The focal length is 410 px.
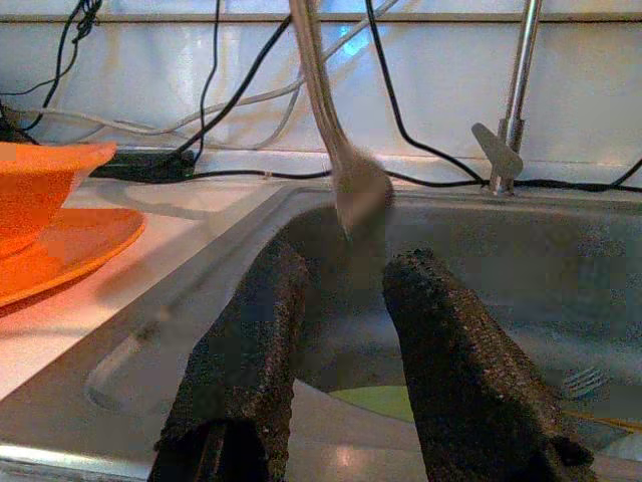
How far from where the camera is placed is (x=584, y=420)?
371mm

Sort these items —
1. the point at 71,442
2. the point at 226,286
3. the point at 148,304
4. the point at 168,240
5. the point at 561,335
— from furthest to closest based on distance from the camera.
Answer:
1. the point at 561,335
2. the point at 168,240
3. the point at 226,286
4. the point at 148,304
5. the point at 71,442

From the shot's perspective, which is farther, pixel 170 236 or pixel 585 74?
pixel 585 74

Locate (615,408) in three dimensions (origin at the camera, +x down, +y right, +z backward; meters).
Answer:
(0.167, 0.287, -0.384)

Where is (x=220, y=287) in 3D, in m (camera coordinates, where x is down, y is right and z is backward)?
(0.028, -0.053, -0.214)

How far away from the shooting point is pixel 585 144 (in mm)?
499

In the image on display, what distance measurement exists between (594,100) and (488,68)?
0.138 meters

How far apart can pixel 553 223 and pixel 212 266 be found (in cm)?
37.8

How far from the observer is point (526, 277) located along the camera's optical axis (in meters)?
0.452

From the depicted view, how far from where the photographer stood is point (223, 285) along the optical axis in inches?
8.49

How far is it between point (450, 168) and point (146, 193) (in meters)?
0.366

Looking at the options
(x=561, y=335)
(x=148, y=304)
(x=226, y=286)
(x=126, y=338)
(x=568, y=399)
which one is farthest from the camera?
(x=561, y=335)

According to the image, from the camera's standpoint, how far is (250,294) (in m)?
0.076

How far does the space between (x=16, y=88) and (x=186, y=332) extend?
60.3cm

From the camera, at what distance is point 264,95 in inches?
18.87

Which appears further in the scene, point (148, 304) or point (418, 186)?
point (418, 186)

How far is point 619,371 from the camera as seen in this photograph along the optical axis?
42.4 centimetres

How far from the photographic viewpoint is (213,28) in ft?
1.644

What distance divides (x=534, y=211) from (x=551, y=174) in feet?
0.347

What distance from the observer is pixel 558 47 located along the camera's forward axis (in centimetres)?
46.6

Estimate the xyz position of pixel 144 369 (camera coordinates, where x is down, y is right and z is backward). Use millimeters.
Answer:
(48, -63, -142)

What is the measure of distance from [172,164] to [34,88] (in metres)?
0.245
